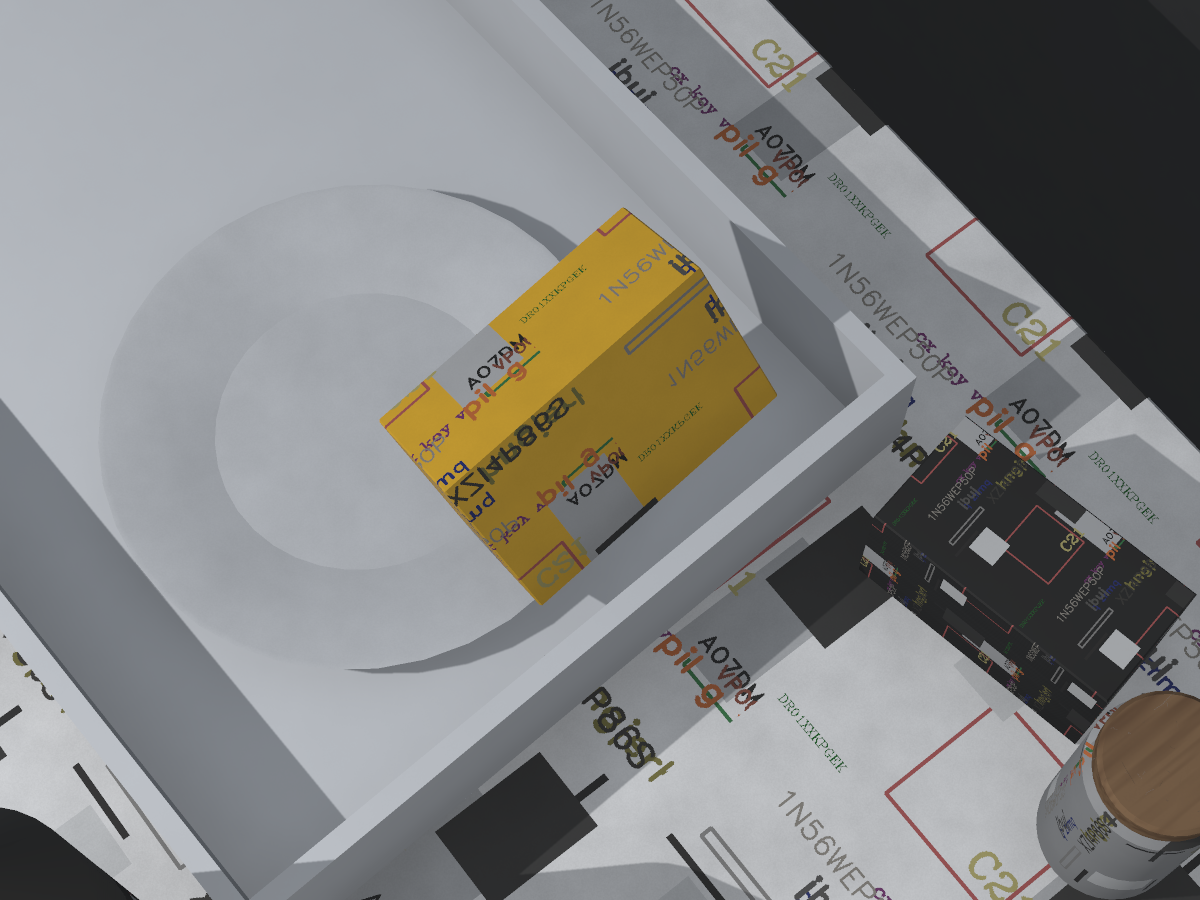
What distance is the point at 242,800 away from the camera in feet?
3.374

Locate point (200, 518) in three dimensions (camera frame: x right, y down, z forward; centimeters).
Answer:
(-19.7, 3.4, 107.1)

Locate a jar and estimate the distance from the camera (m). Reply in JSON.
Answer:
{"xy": [1127, 798], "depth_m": 0.884}

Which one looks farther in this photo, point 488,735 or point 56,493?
point 56,493

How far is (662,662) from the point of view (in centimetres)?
105.3

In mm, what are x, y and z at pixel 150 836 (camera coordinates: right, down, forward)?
(-213, 183, 1026)

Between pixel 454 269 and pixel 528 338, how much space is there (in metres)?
0.143

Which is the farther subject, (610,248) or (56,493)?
(56,493)

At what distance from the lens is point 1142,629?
0.974 m

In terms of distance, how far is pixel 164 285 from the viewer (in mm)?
1108

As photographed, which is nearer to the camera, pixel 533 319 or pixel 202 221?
pixel 533 319

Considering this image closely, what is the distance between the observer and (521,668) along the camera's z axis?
1.050 meters

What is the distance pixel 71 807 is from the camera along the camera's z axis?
103.2 cm

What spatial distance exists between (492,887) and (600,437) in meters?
0.218

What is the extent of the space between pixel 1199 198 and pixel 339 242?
777 mm

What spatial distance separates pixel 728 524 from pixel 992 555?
0.121m

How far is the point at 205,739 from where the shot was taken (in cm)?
104.0

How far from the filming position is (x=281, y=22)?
1187 millimetres
